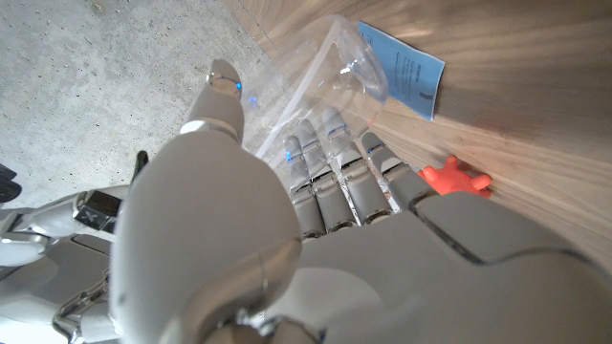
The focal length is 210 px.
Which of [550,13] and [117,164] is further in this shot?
[117,164]

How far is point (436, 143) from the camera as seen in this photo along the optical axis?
21.8cm

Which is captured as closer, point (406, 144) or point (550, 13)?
point (550, 13)

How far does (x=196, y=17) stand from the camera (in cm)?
62.0

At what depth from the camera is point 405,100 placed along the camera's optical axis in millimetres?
195

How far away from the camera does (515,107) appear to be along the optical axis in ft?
0.380

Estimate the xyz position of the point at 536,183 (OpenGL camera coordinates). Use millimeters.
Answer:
(161, -4, -146)

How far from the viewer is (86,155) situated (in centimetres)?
68.7

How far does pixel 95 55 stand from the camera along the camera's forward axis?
59.5cm

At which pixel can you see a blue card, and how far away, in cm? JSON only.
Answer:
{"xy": [404, 68], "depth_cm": 16.3}

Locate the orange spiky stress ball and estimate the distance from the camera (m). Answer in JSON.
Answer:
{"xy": [455, 178], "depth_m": 0.195}

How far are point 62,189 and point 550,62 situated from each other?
1.094 m

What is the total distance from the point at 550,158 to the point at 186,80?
2.629 ft

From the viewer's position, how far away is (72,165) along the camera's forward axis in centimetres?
68.9

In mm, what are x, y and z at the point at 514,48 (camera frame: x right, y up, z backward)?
(95, 53, -95)

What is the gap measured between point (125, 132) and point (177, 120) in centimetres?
16.0

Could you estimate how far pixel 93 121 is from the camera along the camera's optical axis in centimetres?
65.6

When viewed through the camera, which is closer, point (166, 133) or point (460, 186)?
point (460, 186)

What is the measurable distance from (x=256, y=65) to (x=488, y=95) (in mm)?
715
